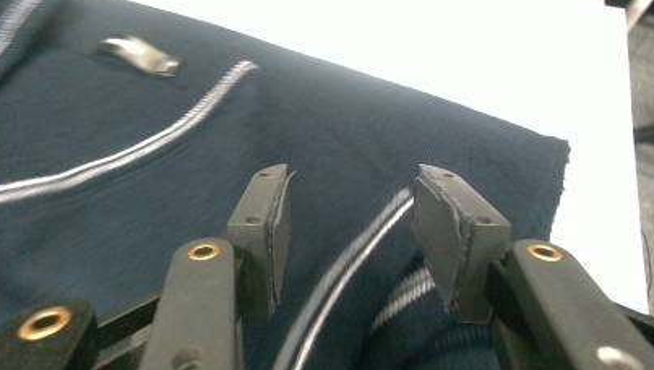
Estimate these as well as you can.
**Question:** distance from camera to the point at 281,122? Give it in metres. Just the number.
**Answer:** 0.199

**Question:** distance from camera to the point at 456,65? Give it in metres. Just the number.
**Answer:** 0.238

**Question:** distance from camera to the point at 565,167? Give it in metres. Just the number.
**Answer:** 0.185

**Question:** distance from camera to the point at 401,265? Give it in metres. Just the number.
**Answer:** 0.143

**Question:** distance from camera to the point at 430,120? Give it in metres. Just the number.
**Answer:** 0.197

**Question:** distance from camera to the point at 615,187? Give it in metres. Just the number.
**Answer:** 0.181

